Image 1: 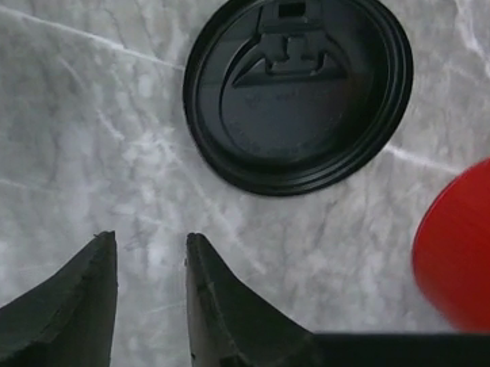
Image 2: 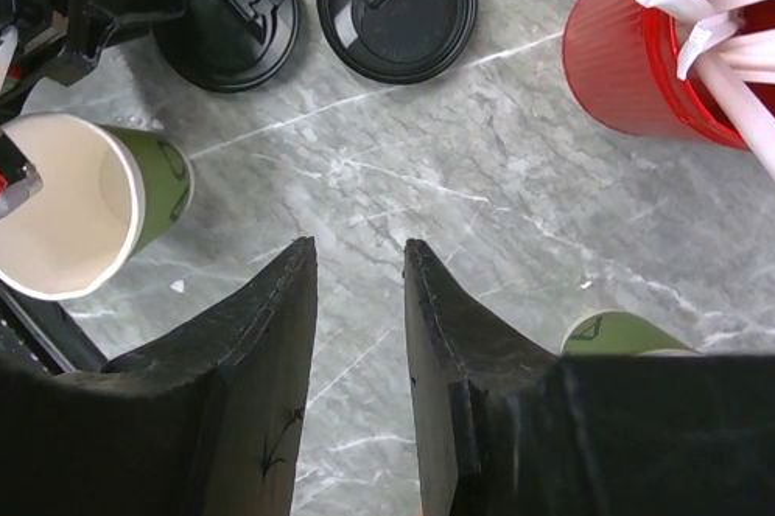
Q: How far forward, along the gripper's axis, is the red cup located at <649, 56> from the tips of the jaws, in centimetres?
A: 11.1 cm
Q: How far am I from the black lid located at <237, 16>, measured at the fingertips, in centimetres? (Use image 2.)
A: 26.6 cm
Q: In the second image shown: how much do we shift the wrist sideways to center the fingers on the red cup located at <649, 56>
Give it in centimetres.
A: right by 11.2 cm
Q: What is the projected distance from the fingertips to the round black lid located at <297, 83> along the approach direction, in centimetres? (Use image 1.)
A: 9.4 cm
